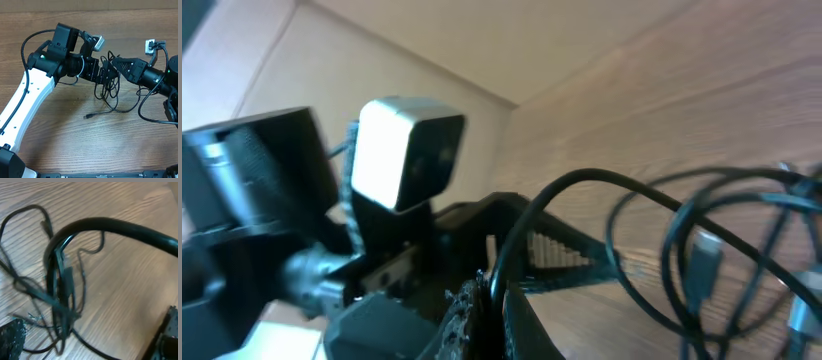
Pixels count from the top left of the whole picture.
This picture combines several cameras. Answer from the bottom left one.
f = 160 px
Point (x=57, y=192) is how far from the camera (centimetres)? 37.0
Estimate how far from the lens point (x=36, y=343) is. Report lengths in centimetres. 29.6
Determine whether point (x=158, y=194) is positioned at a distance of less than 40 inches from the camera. yes
